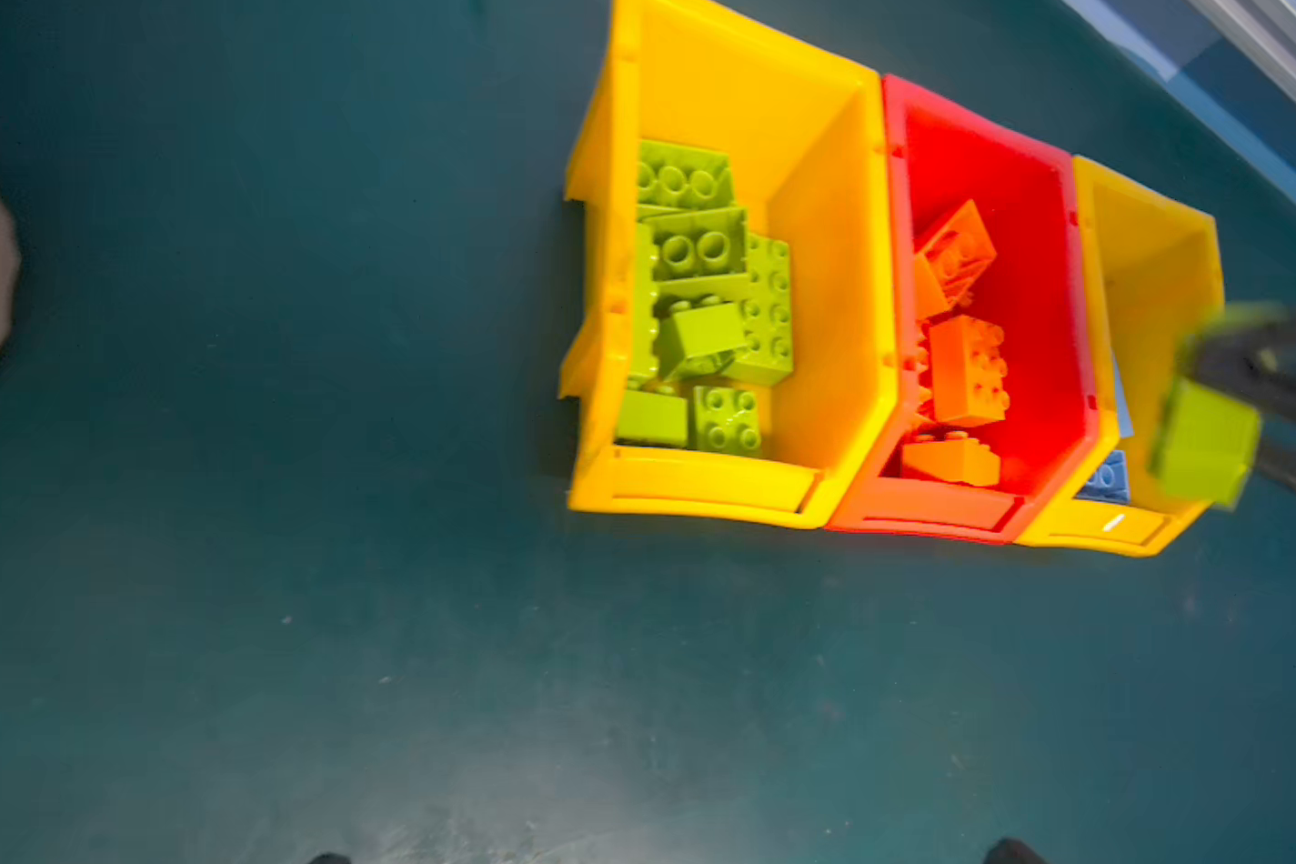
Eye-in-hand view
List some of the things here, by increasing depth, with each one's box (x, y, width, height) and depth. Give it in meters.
orange toy brick: [901, 431, 99, 56]; 0.292 m
red plastic bin: [828, 76, 272, 467]; 0.294 m
orange toy brick: [928, 315, 82, 112]; 0.300 m
orange toy brick: [915, 200, 82, 119]; 0.304 m
blue toy brick: [1077, 450, 54, 55]; 0.354 m
yellow plastic bin: [1018, 157, 206, 400]; 0.363 m

